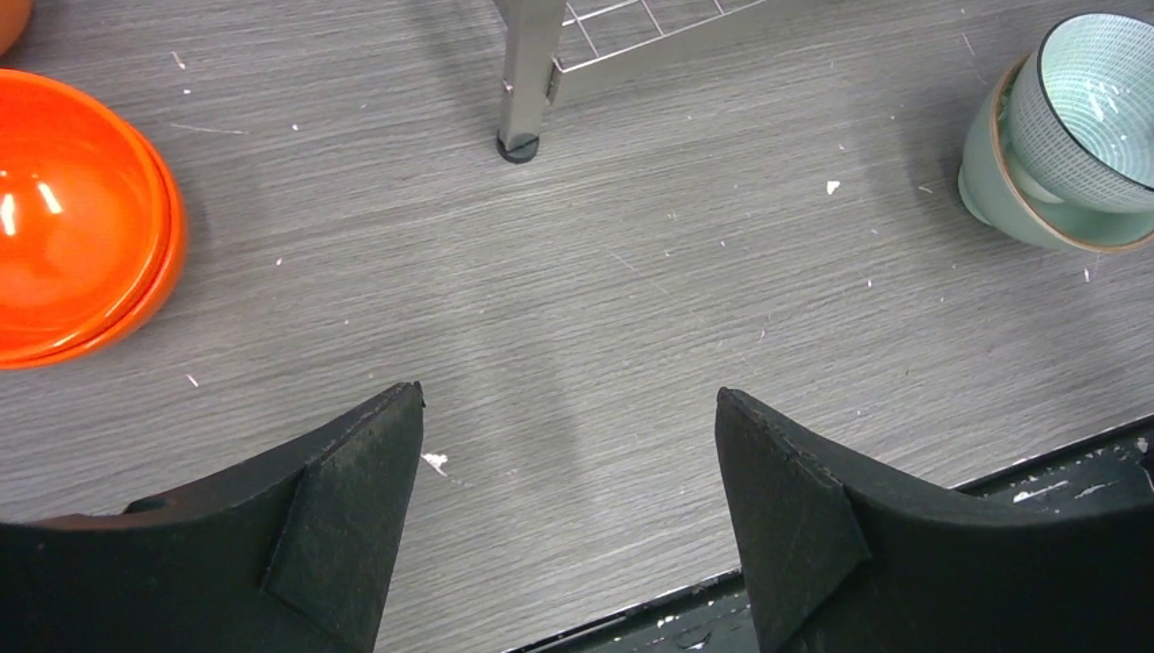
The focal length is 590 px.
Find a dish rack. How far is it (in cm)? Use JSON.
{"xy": [554, 40], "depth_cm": 23.4}
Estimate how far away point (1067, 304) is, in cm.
37.1
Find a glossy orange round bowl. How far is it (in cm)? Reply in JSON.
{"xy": [86, 211], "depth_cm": 24.5}
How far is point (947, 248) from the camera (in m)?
0.362
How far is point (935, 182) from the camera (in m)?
0.368
